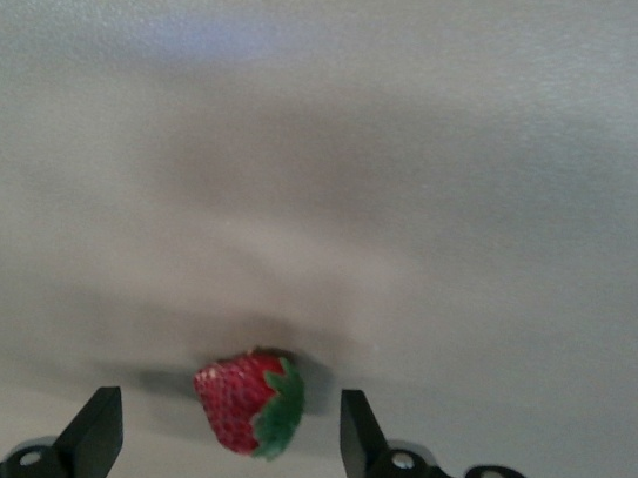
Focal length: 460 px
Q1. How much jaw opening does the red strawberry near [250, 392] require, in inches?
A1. 1.2 in

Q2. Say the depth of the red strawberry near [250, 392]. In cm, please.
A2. 13.7 cm

